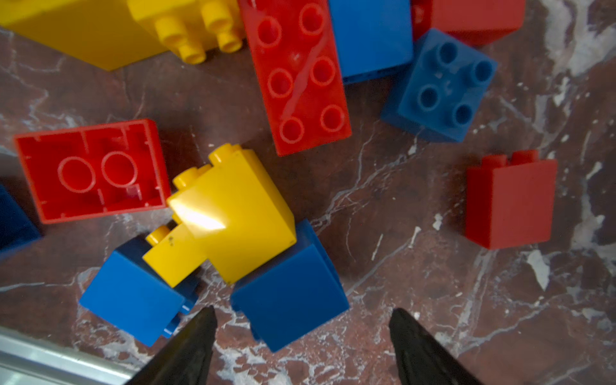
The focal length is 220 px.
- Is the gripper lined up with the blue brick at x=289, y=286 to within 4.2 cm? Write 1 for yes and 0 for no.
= 1
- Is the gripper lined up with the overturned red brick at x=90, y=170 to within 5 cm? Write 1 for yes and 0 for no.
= 0
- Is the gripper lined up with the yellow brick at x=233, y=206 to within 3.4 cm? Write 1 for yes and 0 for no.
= 0
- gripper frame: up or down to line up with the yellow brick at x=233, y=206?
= up
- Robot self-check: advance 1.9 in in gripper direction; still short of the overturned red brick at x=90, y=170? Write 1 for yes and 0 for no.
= 0
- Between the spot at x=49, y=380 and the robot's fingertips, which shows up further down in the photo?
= the spot at x=49, y=380
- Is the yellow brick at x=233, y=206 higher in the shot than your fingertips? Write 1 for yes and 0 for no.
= 1
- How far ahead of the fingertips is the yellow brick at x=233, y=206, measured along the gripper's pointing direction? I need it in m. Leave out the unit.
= 0.007
